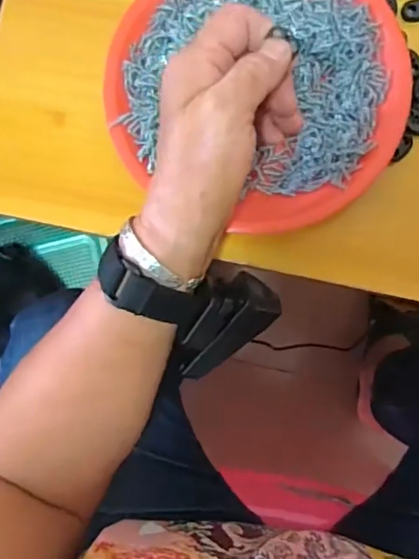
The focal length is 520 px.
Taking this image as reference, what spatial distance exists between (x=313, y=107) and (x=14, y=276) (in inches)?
25.87

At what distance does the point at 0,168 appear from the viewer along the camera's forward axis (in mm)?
364

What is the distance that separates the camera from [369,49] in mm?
351

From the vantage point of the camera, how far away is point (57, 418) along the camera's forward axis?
0.298 meters

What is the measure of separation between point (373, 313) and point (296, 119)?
1.882ft

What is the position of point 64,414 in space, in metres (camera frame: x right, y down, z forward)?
(-0.083, 0.078, 0.298)

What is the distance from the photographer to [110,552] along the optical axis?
28.4cm

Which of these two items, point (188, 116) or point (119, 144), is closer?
point (188, 116)

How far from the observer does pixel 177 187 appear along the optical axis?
264mm

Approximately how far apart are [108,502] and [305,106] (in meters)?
0.301

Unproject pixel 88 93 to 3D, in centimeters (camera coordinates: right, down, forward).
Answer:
(-8.8, -13.5, 37.8)

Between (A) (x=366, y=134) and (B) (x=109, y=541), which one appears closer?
(B) (x=109, y=541)

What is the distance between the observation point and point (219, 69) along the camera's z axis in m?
0.262

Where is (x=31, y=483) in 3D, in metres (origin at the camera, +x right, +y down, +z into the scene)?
(-0.102, 0.117, 0.296)

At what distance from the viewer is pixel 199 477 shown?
1.435 ft

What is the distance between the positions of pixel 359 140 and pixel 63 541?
1.028 feet

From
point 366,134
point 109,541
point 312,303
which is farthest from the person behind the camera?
point 312,303

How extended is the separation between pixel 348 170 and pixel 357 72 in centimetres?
6.9

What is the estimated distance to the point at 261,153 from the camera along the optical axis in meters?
0.365

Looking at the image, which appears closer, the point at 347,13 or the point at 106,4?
the point at 347,13

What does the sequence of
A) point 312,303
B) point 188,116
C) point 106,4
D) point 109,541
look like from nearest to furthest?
point 188,116 → point 109,541 → point 106,4 → point 312,303

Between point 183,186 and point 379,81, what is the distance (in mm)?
174

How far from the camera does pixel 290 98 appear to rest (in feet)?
0.967
